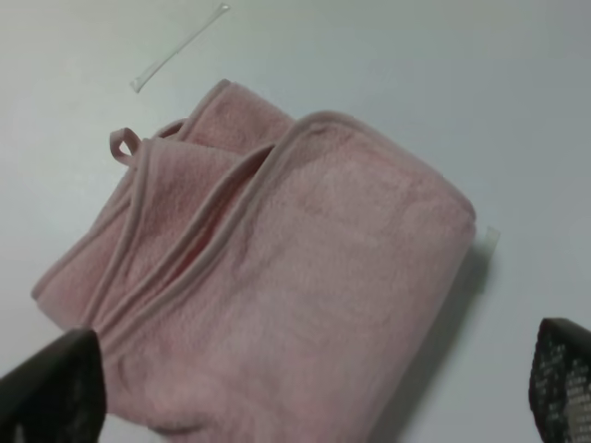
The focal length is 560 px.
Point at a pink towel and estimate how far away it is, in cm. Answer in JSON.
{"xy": [261, 274], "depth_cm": 28.8}
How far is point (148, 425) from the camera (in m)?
0.264
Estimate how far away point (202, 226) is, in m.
0.294
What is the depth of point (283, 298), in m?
0.282
